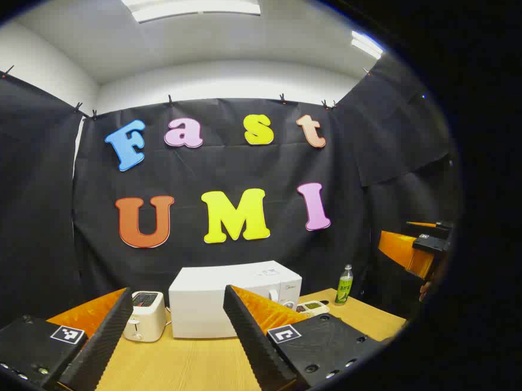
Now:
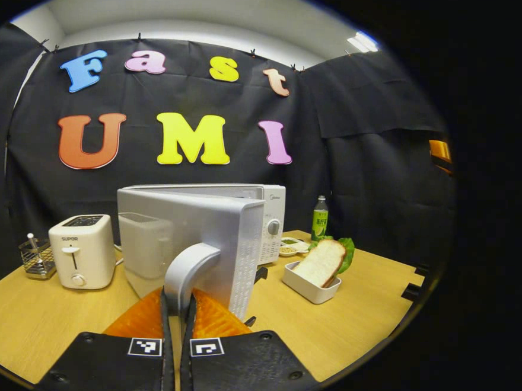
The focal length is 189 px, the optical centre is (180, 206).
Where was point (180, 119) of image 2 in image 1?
[223, 198]
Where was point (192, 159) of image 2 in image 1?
[235, 237]
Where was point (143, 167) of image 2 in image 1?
[192, 246]
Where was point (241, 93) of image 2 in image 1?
[278, 155]
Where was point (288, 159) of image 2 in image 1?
[327, 223]
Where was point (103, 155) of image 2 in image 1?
[157, 236]
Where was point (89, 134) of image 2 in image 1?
[143, 216]
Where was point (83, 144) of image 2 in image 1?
[139, 226]
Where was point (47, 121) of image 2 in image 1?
[105, 200]
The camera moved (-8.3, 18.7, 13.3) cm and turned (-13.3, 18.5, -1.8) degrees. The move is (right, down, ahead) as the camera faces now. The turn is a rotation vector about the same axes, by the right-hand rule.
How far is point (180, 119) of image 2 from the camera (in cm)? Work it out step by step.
Match in image 1: (223, 198)
Lens distortion: too large to triangulate
Depth ≈ 80.9 cm
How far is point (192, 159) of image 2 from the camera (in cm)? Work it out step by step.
Match in image 1: (235, 237)
Lens distortion: too large to triangulate
Depth ≈ 83.8 cm
